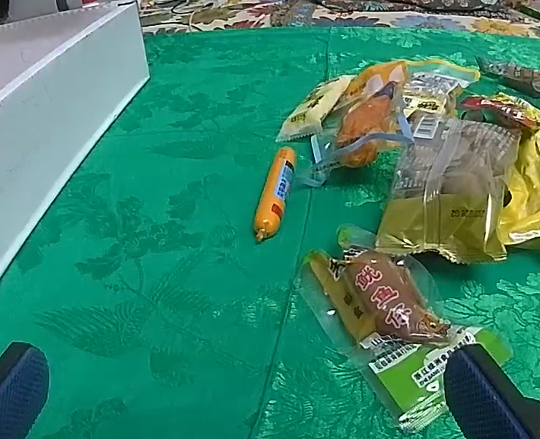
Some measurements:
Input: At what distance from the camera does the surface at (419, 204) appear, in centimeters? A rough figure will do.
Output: 24
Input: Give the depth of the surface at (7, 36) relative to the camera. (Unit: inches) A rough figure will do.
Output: 19
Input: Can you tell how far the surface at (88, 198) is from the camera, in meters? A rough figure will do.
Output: 0.34
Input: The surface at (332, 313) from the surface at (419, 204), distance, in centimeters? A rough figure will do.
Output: 8
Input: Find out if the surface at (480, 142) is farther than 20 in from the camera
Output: no
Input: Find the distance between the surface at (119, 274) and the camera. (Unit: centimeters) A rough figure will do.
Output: 27
